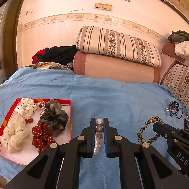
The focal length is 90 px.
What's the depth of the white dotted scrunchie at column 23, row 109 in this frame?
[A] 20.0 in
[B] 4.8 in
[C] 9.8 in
C
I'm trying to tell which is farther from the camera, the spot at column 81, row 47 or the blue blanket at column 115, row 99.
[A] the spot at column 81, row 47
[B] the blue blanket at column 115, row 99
A
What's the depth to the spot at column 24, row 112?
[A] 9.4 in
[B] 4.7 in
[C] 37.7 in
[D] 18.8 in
A
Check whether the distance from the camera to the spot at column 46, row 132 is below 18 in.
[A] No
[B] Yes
B
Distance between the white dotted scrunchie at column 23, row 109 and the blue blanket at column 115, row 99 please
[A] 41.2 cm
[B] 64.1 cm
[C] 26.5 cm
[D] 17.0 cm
A
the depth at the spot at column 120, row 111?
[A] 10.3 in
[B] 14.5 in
B
